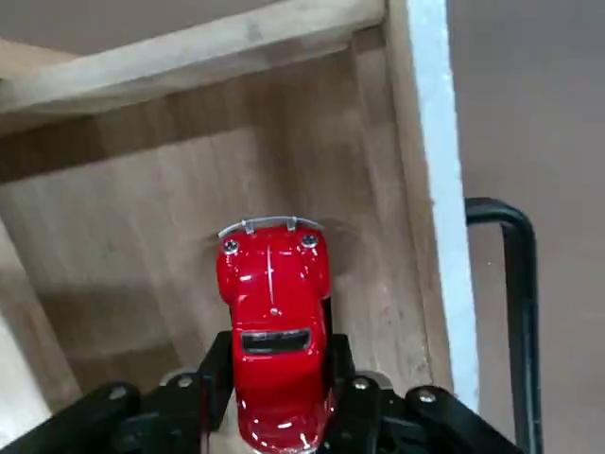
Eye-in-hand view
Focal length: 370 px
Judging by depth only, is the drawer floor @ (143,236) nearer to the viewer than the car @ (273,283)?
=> no
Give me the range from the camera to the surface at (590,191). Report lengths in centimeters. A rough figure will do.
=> 27 centimeters
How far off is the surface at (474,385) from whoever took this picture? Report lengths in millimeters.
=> 119 millimeters
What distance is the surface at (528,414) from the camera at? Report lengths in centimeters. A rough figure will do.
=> 16 centimeters
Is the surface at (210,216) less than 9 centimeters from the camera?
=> no
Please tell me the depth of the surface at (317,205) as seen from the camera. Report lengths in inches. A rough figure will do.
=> 6 inches
